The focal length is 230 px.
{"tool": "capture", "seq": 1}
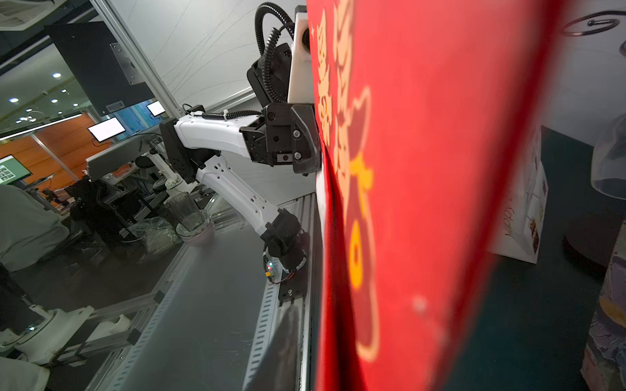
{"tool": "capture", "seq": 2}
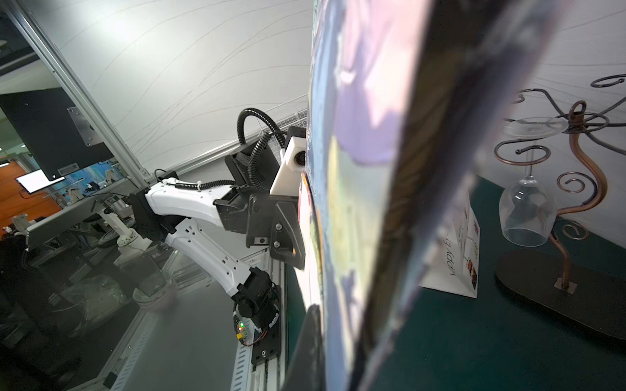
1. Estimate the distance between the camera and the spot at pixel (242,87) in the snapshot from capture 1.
27.2 inches
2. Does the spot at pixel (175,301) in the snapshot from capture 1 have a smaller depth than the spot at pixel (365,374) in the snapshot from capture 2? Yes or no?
No
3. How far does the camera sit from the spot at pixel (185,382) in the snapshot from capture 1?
19.5 inches
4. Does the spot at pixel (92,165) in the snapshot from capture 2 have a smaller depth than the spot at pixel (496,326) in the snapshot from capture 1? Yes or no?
No
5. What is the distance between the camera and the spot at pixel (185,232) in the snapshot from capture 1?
33.1 inches
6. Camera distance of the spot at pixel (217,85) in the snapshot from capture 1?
27.3 inches
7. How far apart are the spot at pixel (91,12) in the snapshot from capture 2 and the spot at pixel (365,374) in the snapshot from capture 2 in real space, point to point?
35.1 inches
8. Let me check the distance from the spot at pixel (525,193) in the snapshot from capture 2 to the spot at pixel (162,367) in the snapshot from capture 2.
34.8 inches
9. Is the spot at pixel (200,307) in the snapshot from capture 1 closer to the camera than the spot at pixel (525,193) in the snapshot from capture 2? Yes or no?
No
